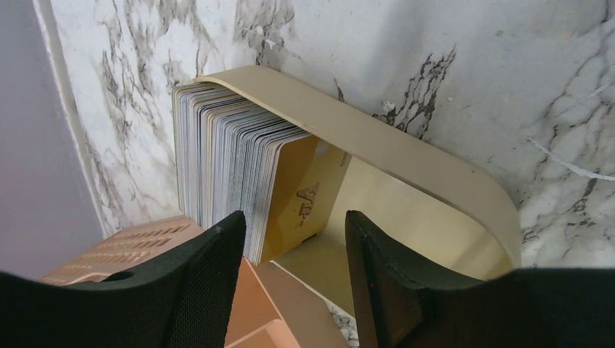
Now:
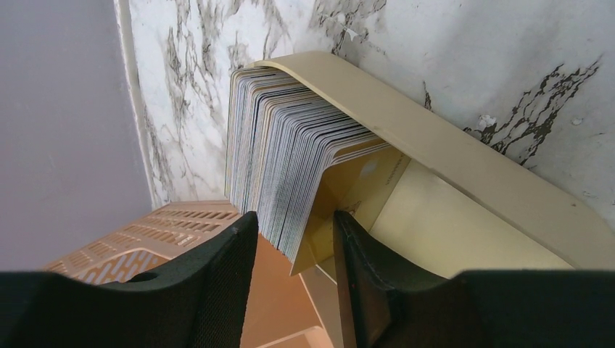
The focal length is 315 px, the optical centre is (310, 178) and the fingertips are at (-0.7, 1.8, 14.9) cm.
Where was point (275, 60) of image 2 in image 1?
[212, 75]
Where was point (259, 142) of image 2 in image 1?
[206, 151]
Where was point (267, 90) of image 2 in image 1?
[206, 102]
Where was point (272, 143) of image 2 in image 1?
[217, 150]
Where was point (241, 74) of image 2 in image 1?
[181, 90]
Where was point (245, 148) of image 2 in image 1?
[193, 159]
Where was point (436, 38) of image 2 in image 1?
[338, 41]
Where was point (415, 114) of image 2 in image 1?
[333, 108]
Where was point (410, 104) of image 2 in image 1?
[328, 100]
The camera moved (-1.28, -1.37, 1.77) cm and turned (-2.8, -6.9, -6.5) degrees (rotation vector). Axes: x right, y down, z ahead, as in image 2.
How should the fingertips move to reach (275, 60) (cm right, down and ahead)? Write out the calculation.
Match in image 1: (212, 75)
Lens distortion: too large to triangulate
Depth ≈ 14.0 cm
Right of the camera = (x - centre x) * depth / focal length = (275 - 310) * 14.0 / 315 = -1.6 cm
Down from the camera = (y - centre y) * depth / focal length = (60 - 178) * 14.0 / 315 = -5.2 cm
From the fingertips = (right, down, depth) - fingertips = (-1.6, -5.2, 14.0) - (-0.7, 1.8, 14.9) = (-0.9, -7.0, -0.9) cm
Between the fingers? no
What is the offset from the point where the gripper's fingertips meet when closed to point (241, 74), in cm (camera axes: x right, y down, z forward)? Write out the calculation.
Match in image 1: (181, 90)
Lens distortion: small
Without the rotation = (181, 90) rotated by (2.8, 6.9, 6.5) degrees = (233, 65)
Disparity in y = 65 - 74 = -9 px, too small to triangulate
Depth ≈ 14.2 cm
Right of the camera = (x - centre x) * depth / focal length = (241 - 310) * 14.2 / 315 = -3.1 cm
Down from the camera = (y - centre y) * depth / focal length = (74 - 178) * 14.2 / 315 = -4.7 cm
From the fingertips = (right, down, depth) - fingertips = (-3.1, -4.7, 14.2) - (-0.7, 1.8, 14.9) = (-2.4, -6.5, -0.7) cm
Between the fingers? no
